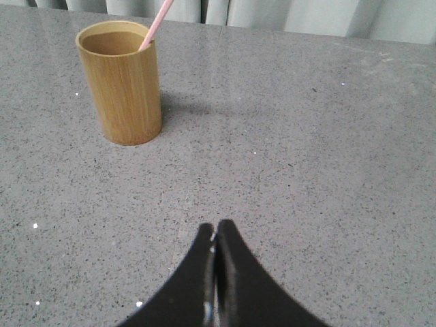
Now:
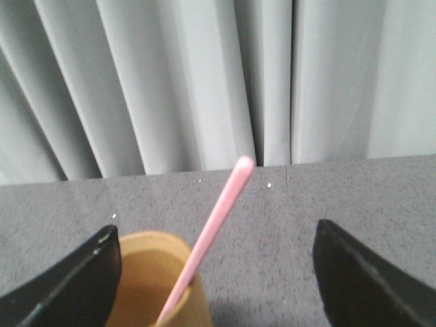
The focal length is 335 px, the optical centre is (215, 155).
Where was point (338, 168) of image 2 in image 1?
[258, 33]
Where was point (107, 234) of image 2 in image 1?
on the gripper
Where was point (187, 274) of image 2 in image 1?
[150, 34]
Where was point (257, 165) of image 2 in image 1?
[201, 22]
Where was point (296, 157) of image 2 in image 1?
[231, 20]
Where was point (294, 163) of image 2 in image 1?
[228, 25]
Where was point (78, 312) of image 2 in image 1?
on the gripper
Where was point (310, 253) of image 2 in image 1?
[223, 77]
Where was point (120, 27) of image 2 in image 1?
out of view
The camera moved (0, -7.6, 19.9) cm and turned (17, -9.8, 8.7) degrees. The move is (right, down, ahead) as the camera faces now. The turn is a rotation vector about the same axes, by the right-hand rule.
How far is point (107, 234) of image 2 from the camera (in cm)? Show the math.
Same point in image 1: it moves with the camera, so can't triangulate
Depth by eye ≈ 10.3 cm
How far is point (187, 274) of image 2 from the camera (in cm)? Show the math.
Same point in image 1: (150, 34)
Lens distortion: small
With the camera's turn undone = (150, 34) rotated by (-17, 9.8, -8.7) degrees = (201, 145)
Shift in y = 145 - 274 = -129 px
Pixels from centre = 145 - 155 = -10 px
Depth = (focal length × move down - pixels from centre × move ahead) / shift = (335 × (-7.6) - (-10) × 19.9) / (-129) = (-2546 - (-199)) / (-129) = -2347 / (-129) = 18.2 cm
